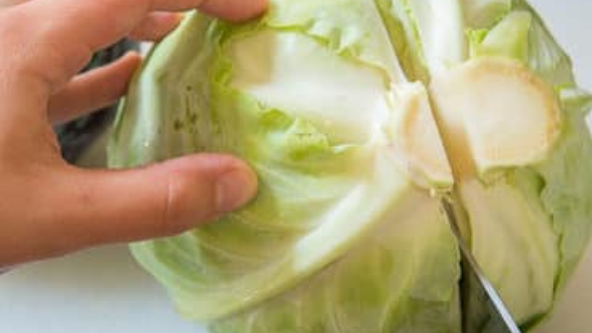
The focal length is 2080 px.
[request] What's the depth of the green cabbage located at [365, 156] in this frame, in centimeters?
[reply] I'd say 68.2 cm.
